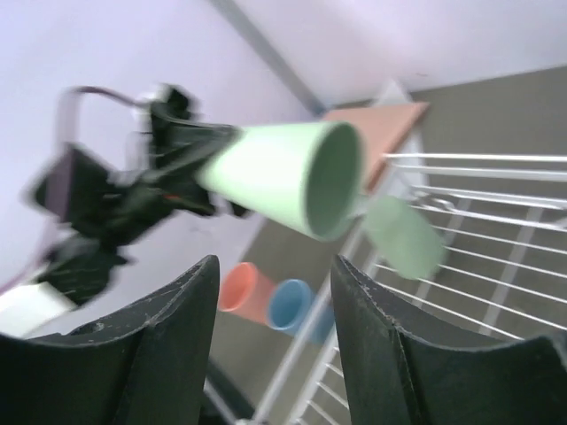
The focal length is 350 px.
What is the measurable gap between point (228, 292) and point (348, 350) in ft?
1.706

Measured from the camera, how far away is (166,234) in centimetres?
81.8

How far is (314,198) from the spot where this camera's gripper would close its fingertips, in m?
0.131

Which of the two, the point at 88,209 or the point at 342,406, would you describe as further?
the point at 342,406

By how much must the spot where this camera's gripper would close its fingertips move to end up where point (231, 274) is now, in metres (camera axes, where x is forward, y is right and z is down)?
(0.460, -0.087, 0.084)

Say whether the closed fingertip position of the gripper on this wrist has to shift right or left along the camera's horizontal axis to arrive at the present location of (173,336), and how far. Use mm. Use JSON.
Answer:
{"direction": "left", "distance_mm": 22}

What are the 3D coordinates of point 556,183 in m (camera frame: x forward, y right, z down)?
(0.443, 0.353, -0.041)

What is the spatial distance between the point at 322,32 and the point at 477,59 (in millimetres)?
321

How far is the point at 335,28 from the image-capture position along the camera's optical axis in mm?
726

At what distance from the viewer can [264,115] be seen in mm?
915

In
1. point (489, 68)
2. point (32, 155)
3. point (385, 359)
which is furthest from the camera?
point (32, 155)

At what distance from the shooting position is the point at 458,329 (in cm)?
7.6

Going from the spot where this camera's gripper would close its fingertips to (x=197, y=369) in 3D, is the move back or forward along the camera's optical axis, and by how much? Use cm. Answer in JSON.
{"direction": "back", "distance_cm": 4.5}

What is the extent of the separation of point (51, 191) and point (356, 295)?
1.117ft

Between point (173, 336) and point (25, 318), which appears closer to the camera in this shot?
point (173, 336)

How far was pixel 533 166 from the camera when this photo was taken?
0.476m

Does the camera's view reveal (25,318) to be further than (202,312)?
Yes

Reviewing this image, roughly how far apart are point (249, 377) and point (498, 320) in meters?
0.420

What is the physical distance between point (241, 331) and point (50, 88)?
0.598 meters

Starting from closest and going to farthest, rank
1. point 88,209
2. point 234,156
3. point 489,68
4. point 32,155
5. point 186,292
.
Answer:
point 186,292
point 234,156
point 88,209
point 489,68
point 32,155

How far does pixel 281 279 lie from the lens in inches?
27.87

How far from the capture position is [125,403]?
2.37 inches

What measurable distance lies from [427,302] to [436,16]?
0.477m

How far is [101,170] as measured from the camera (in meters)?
0.350

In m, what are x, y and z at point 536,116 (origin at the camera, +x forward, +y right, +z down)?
(0.517, 0.381, -0.149)

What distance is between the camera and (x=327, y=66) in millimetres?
843

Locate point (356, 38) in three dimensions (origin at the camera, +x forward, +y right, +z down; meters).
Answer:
(0.716, 0.152, -0.368)
